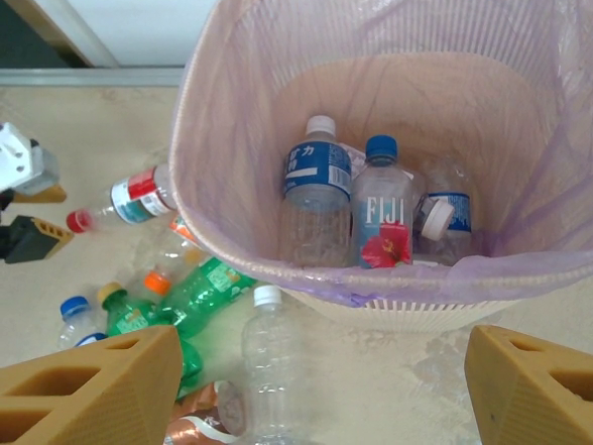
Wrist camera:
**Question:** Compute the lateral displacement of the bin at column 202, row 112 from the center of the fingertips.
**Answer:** My estimate is 2.9 in left.

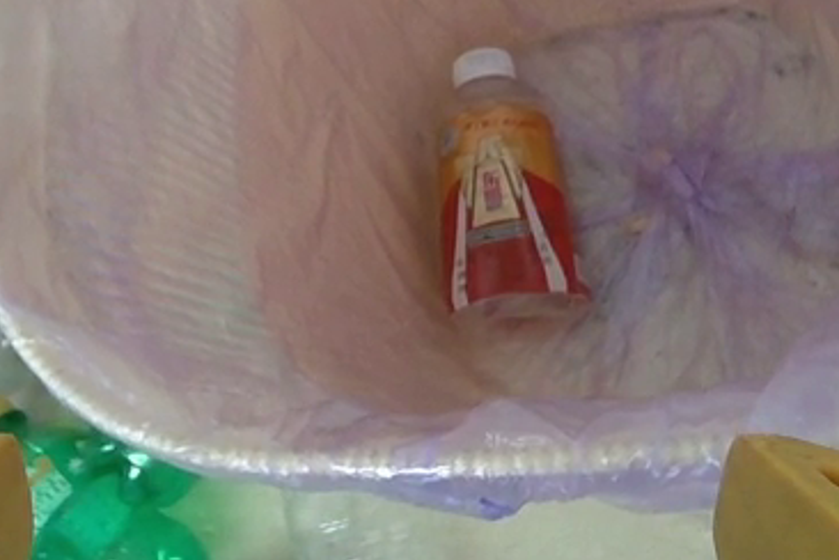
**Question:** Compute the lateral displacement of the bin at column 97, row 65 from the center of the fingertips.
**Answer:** My estimate is 2.8 in left.

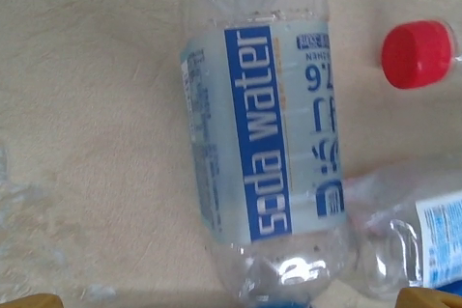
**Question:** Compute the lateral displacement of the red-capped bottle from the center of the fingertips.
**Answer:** My estimate is 3.4 in right.

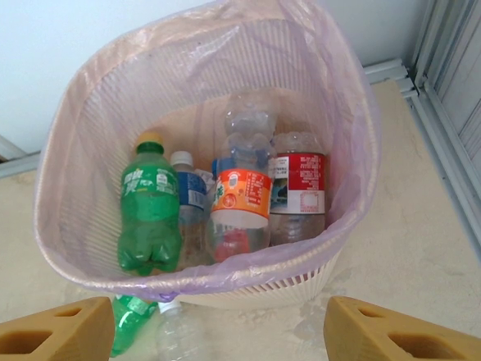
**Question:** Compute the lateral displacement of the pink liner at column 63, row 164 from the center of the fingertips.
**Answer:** My estimate is 5.4 in left.

